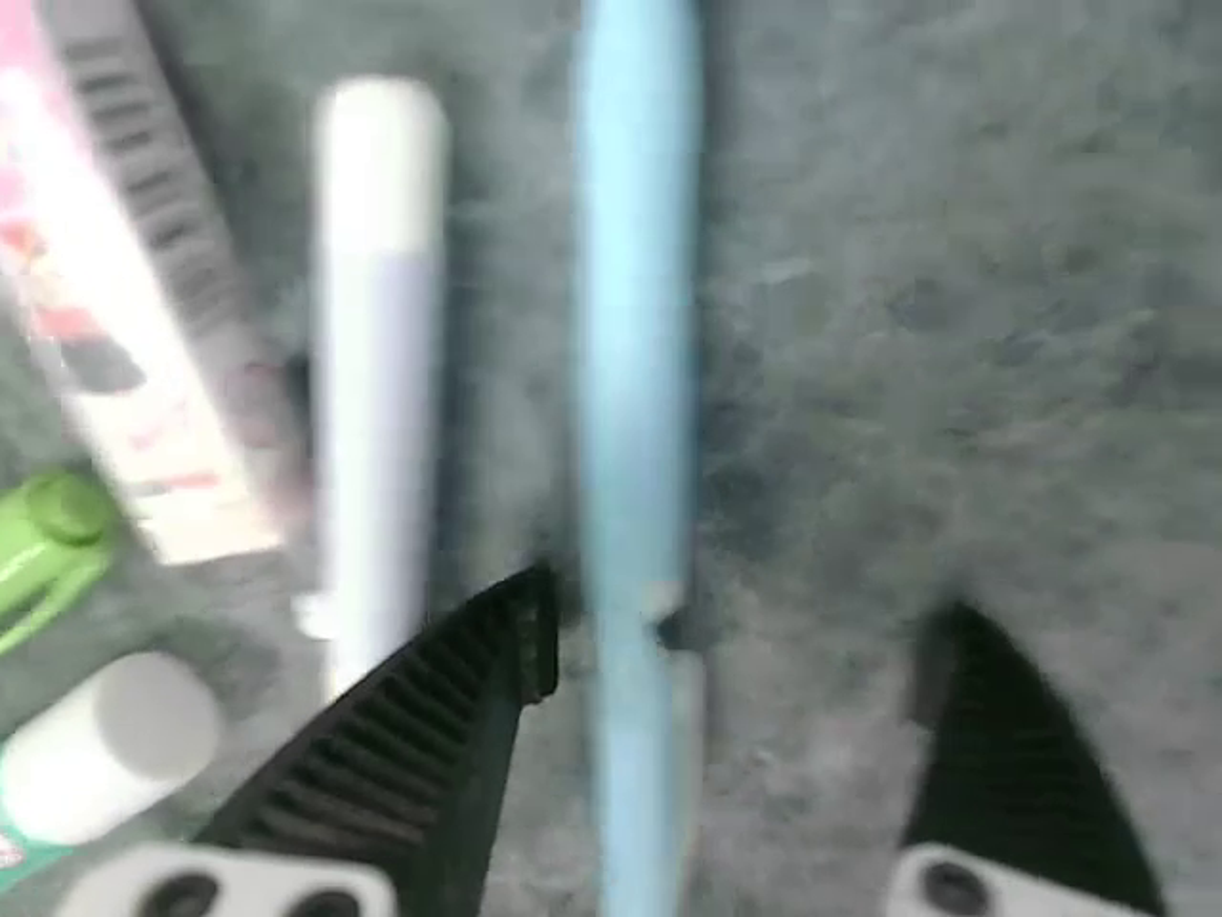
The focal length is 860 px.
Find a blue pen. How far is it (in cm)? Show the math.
Location: (631, 383)
Opposite edges: (579, 458), (694, 458)
Span in pixels = 694 − 579 = 115 px
True span ≈ 1.4 cm
Distance = focal length × true span / span in pixels = 860 × 1.4 / 115 = 10.5 cm
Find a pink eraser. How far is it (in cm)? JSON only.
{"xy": [115, 363], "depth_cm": 9.2}
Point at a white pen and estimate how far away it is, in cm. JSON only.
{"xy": [377, 344], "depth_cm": 9.9}
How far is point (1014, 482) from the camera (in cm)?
10.3
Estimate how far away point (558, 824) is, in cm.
13.5
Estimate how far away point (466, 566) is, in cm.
11.5
